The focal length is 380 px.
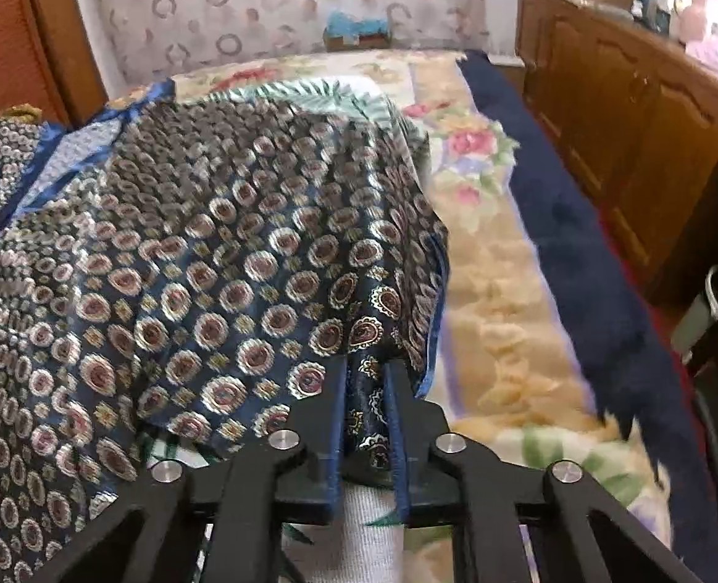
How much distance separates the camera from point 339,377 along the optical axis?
0.109 meters

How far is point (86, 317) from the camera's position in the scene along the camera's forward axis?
12.7cm

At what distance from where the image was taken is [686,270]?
2.799 feet

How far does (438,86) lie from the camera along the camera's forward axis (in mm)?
951

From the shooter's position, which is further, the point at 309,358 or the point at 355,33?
the point at 355,33

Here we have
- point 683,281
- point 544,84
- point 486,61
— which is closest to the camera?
point 683,281

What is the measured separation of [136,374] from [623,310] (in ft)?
1.788

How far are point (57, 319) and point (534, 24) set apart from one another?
6.911ft

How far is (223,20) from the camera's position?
1.570 metres

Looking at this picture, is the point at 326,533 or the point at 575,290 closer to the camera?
the point at 326,533

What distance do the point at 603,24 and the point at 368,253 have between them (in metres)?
1.442

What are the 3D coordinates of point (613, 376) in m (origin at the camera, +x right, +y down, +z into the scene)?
(0.305, 0.107, 0.375)

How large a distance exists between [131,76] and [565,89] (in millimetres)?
2392

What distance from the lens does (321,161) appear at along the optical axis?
22.9 centimetres

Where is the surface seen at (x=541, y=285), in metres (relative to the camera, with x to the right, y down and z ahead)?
(0.249, -0.006, 0.480)

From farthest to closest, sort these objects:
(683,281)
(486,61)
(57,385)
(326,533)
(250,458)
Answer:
(486,61) → (683,281) → (57,385) → (326,533) → (250,458)

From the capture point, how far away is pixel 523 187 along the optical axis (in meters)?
0.622

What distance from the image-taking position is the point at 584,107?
3.856ft

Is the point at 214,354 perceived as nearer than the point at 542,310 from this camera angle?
Yes

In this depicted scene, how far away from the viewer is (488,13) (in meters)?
1.548

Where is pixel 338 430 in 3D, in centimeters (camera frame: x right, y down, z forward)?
(-0.5, 3.3, 8.7)

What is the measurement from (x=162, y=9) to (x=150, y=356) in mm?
2291

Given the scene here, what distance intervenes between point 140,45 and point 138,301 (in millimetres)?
2360
